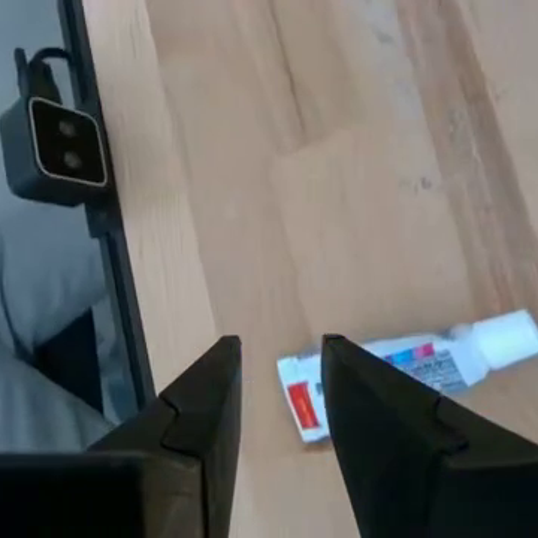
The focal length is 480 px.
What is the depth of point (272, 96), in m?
0.225
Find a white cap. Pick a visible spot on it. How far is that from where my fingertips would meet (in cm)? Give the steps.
Where the fingertips would meet: pixel (279, 353), depth ≈ 10.9 cm
White cap: pixel (507, 335), depth ≈ 16.1 cm
Forward = object depth − fingertip depth = 16.1 − 10.9 = 5.2 cm
Right of the fingertips ≈ 8.2 cm
Down from the fingertips ≈ 0.3 cm
Straight-line distance = √(forward² + right² + down²) = √(5.2² + 8.2² + 0.3²) = 9.7 cm
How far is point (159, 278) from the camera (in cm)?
25.4
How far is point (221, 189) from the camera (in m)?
0.237
